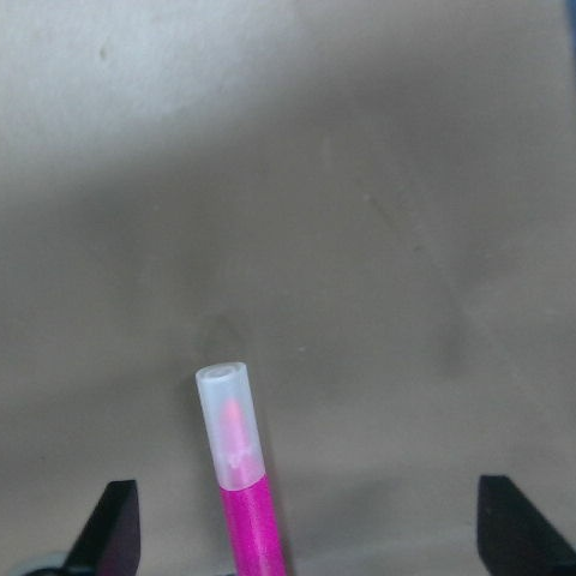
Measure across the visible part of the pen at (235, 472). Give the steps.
Physical size ~ 1.5 cm
Edge pixels: (216, 476), (264, 467)
Apparent size = sqrt((264 - 216)**2 + (476 - 467)**2) = 49 px
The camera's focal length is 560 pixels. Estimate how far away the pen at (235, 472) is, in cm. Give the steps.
Distance = focal length * physical size / apparent size = 560 * 1.5 / 49 = 17.1 cm
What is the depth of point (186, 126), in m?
0.161
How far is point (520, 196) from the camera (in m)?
0.153
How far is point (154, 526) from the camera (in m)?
0.188
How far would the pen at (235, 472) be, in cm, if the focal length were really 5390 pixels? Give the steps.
Distance = focal length * physical size / apparent size = 5390 * 1.5 / 49 = 165.0 cm
